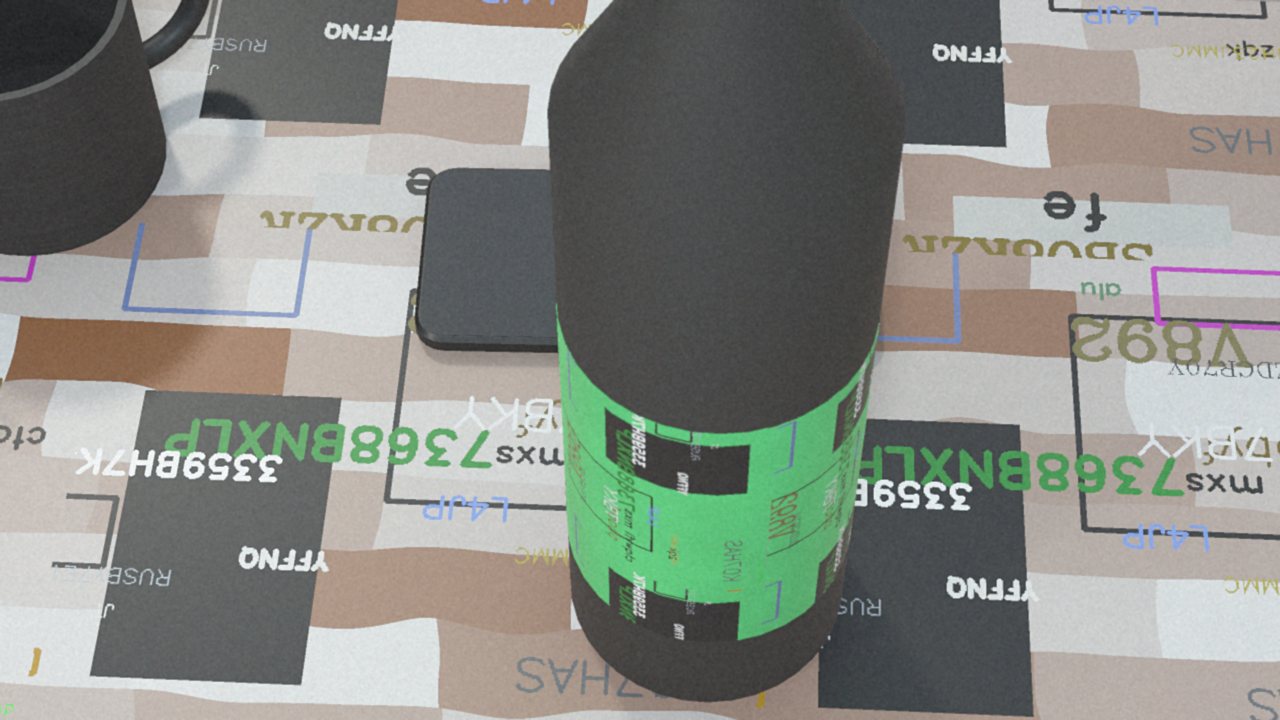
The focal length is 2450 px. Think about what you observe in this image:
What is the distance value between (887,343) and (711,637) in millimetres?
158

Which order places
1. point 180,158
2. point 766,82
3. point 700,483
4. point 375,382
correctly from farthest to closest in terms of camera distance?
1. point 180,158
2. point 375,382
3. point 700,483
4. point 766,82

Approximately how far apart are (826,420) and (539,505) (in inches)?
7.03

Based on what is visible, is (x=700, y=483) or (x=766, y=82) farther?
(x=700, y=483)

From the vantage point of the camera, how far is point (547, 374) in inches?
32.96

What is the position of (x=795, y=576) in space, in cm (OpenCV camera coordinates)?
(4.5, 6.3, 71.5)

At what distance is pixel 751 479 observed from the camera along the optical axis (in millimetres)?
659

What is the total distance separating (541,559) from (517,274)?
110mm

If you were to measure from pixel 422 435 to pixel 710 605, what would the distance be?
0.151 meters

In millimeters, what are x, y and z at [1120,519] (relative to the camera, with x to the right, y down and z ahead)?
(158, 52, 804)

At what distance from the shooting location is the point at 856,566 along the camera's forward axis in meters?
0.794

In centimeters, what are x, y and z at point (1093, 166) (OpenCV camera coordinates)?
(16.5, -7.0, 88.9)

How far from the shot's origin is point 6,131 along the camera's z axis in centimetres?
81.1

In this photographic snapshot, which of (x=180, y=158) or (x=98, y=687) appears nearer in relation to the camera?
(x=98, y=687)

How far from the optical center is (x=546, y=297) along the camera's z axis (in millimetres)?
845

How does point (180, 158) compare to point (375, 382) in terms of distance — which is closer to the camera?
point (375, 382)

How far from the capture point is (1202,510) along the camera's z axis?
80.6 cm

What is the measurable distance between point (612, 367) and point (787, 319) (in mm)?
54

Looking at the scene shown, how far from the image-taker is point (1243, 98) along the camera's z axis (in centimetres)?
90.7

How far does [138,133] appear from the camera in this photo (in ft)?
2.808

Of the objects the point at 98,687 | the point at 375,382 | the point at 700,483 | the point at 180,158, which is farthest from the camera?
the point at 180,158

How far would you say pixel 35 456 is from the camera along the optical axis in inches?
32.23

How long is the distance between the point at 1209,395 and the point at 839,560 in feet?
0.553
